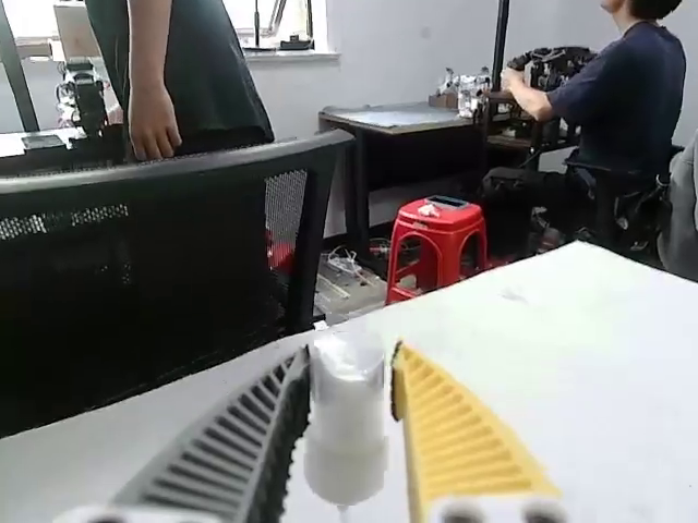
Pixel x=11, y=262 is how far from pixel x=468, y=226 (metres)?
around 1.46 m
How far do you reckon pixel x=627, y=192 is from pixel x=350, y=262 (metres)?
around 1.14 m
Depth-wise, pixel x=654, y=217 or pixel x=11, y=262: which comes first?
pixel x=11, y=262
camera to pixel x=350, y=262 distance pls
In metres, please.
around 2.27 m
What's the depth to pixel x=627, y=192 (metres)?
around 1.58 m
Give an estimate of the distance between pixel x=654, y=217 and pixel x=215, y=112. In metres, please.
around 1.44 m
